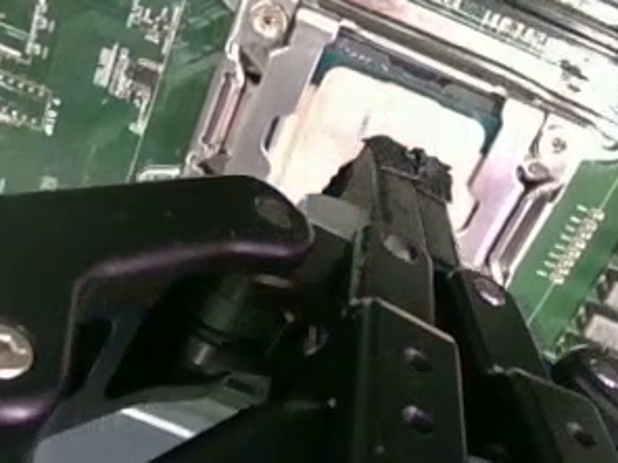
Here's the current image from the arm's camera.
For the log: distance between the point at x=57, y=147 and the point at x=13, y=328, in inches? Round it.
~6 in
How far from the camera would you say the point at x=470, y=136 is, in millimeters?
That's 183 mm.
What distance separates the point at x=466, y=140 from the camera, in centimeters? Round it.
18 cm from the camera.
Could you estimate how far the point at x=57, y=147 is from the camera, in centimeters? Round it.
It's 21 cm away.
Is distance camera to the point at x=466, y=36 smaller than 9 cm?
No
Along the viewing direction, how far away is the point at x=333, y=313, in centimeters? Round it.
Roughly 11 cm from the viewpoint.
